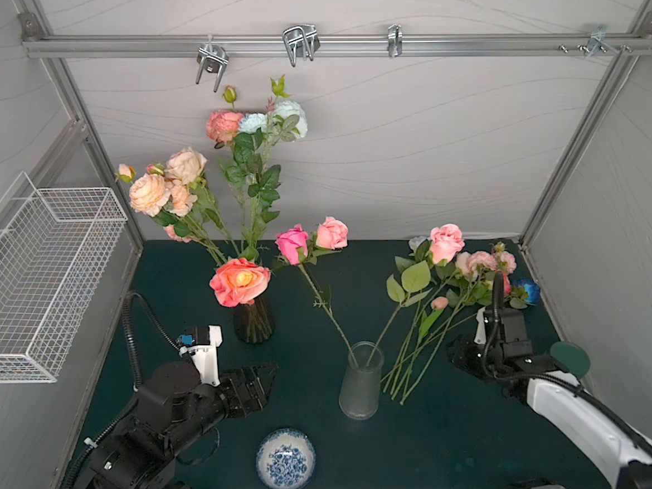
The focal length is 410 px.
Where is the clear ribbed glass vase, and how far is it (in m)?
(360, 386), 0.856 m
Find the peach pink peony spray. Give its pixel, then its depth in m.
(170, 190), 0.721 m
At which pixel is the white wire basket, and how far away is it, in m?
(50, 243), 0.788 m
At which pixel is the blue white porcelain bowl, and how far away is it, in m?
(286, 459), 0.828 m
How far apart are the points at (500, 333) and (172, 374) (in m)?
0.52
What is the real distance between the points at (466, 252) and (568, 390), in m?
0.64
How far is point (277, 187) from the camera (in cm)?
82.1
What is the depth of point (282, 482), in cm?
79.6
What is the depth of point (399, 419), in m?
0.90
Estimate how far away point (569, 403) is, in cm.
54.3
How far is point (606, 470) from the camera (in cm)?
48.6
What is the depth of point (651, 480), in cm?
41.8
